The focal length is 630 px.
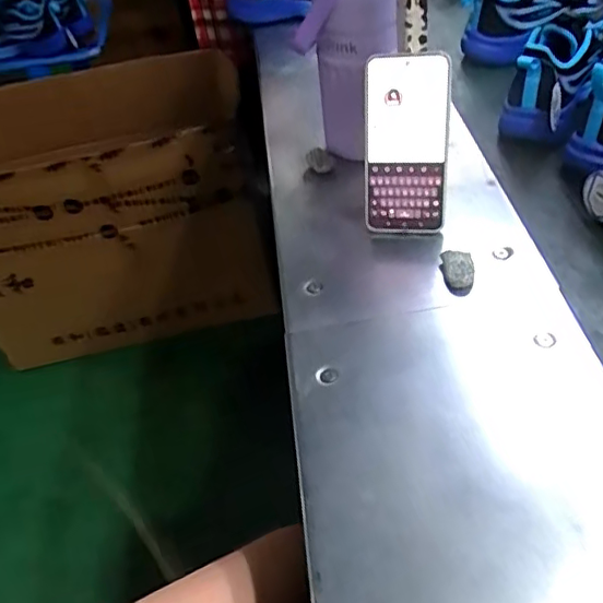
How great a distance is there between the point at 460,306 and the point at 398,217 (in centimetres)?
11.6

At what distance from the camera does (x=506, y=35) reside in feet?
2.85

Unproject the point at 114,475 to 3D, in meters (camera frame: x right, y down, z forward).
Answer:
(-0.478, 0.444, 1.605)

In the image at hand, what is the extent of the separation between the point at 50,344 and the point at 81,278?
246mm

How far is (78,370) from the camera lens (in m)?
1.60

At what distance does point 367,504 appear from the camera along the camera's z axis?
1.392 feet

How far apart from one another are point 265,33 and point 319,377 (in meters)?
0.78

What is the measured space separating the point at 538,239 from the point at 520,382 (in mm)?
184

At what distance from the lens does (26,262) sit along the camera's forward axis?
1347 mm

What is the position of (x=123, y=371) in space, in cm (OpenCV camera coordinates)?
(-44.3, 17.6, 157.1)

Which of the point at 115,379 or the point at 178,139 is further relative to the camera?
the point at 115,379

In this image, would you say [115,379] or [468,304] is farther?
[115,379]

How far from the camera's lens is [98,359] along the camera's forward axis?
158.0cm

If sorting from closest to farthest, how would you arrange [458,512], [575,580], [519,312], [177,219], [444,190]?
[575,580] < [458,512] < [519,312] < [444,190] < [177,219]

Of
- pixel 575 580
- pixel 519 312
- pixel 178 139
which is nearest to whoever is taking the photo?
pixel 575 580

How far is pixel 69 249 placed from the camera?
4.378 feet

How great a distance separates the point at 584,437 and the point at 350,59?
41.1cm

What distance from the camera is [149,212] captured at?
1.29 meters

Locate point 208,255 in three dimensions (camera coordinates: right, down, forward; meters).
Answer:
(-0.211, -0.105, 1.423)

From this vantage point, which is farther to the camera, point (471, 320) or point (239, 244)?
point (239, 244)

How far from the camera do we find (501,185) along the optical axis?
26.32 inches

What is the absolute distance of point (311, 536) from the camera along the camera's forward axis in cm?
41.0

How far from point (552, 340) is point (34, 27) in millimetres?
1372
